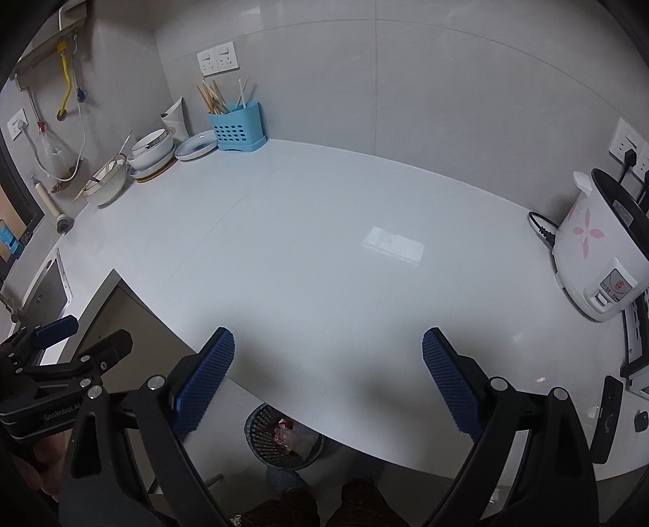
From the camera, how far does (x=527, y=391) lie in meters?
0.231

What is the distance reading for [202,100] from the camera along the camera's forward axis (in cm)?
62.3

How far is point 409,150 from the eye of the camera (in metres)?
0.498

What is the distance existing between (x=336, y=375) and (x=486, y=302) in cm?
24.2

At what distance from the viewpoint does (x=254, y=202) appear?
18.98 inches

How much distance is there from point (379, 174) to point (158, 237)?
0.504 metres

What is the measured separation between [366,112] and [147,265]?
1.848 ft

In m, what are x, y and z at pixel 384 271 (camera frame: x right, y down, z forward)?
(0.079, 0.010, 0.365)

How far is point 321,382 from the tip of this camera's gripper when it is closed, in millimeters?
183

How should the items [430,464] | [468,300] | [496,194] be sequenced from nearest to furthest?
1. [430,464]
2. [468,300]
3. [496,194]

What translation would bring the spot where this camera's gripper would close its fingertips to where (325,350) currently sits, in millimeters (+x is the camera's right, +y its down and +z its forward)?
(-8, 71, 172)

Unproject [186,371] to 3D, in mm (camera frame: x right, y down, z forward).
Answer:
(-53, 39, 74)

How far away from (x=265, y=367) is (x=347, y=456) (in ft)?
2.835

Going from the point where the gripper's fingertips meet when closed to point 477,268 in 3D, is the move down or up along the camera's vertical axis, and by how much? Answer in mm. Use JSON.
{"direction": "up", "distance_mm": 31}

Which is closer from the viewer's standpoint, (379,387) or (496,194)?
(379,387)

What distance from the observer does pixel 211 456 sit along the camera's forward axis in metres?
0.806

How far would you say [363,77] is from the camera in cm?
40.6

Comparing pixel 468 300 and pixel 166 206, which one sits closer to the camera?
pixel 468 300

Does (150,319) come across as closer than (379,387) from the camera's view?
No

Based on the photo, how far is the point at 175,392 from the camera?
0.063m

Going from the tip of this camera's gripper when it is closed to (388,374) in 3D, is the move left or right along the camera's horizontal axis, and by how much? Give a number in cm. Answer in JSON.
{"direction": "right", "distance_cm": 6.9}

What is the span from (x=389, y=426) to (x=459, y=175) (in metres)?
0.503

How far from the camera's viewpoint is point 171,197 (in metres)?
0.536

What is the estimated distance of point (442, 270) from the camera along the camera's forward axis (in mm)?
360

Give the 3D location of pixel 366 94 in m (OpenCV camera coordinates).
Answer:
(0.075, -0.359, 0.436)

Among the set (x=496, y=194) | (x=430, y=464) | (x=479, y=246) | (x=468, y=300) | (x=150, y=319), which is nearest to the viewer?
(x=430, y=464)

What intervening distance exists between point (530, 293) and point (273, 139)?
2.395 feet
